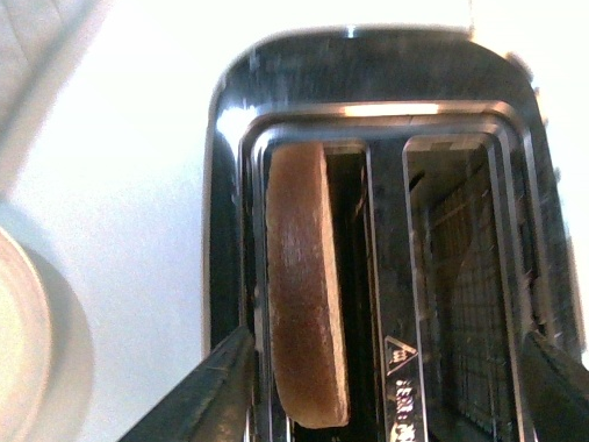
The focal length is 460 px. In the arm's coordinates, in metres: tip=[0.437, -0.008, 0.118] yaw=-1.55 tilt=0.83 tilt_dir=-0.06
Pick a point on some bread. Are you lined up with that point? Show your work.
Bread: pixel (304, 301)
Going straight down, the gripper lands at: (357, 357)
Error right in the image ≈ -0.018 m
Error up in the image ≈ 0.016 m
Image right, in the arm's axes = (cos(yaw), sin(yaw)) = (cos(-1.55), sin(-1.55)) = (0.021, -1.000)
Image up, in the arm's axes = (-sin(yaw), cos(yaw)) = (1.000, 0.021)
Move = error right * image right + error up * image up = -0.018 * (0.021, -1.000) + 0.016 * (1.000, 0.021) = (0.016, 0.018) m
New position = tip + move = (0.437, -0.008) + (0.016, 0.018) = (0.453, 0.010) m
Distance to move = sqrt(0.016^2 + 0.018^2) = 0.024 m
Lined up (within 0.02 m)? 0.024 >= 0.02, so no
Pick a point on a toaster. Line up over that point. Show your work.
Toaster: pixel (389, 120)
Going straight down, the gripper lands at: (357, 357)
Error right in the image ≈ 0.015 m
Error up in the image ≈ 0.099 m
Image right, in the arm's axes = (cos(yaw), sin(yaw)) = (cos(-1.55), sin(-1.55)) = (0.021, -1.000)
Image up, in the arm's axes = (-sin(yaw), cos(yaw)) = (1.000, 0.021)
Move = error right * image right + error up * image up = 0.015 * (0.021, -1.000) + 0.099 * (1.000, 0.021) = (0.099, -0.013) m
New position = tip + move = (0.437, -0.008) + (0.099, -0.013) = (0.536, -0.021) m
Distance to move = sqrt(0.099^2 + (-0.013)^2) = 0.100 m
Already lined up (within 0.02 m)? 0.100 >= 0.02, so no
